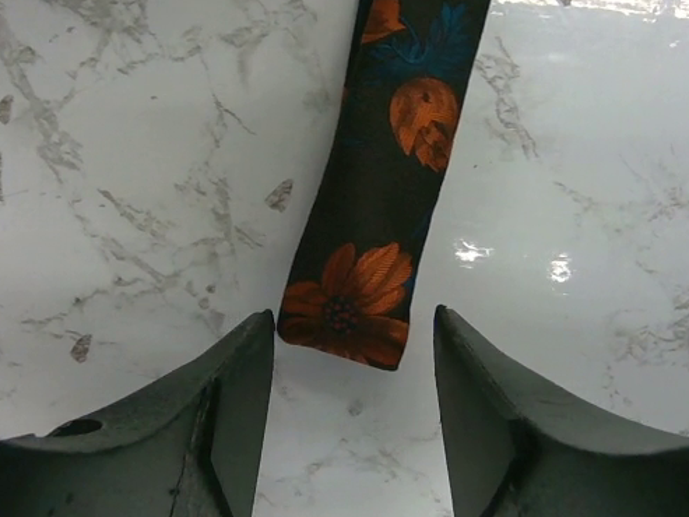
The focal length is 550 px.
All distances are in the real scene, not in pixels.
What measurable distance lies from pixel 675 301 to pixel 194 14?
0.174 meters

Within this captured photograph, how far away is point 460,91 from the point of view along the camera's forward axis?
143 millimetres

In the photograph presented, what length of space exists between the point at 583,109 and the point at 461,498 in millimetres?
117

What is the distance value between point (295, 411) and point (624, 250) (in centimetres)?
11.9

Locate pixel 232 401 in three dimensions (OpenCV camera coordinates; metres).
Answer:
(-0.021, 0.027, 0.106)

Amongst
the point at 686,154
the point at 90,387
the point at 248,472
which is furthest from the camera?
the point at 90,387

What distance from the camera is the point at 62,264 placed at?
0.592ft

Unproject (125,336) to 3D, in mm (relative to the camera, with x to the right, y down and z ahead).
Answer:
(-73, 26, 184)

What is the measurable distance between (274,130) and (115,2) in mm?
61

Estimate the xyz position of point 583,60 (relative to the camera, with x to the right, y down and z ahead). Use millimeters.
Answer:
(71, -59, 160)

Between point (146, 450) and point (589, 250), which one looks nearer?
point (146, 450)

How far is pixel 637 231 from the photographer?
0.554 feet

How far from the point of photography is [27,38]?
167 mm

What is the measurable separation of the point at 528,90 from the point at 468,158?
2.7 centimetres

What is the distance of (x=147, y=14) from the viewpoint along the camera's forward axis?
0.539 feet

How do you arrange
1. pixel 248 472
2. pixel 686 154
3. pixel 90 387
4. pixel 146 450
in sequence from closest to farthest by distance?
pixel 146 450
pixel 248 472
pixel 686 154
pixel 90 387

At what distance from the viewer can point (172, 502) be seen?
0.072m

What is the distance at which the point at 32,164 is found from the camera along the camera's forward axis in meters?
0.175

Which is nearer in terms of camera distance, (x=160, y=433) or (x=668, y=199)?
(x=160, y=433)

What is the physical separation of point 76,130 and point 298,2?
7.9 centimetres

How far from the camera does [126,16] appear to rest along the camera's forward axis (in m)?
0.165

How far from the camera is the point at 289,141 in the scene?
0.556ft

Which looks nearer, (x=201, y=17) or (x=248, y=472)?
(x=248, y=472)
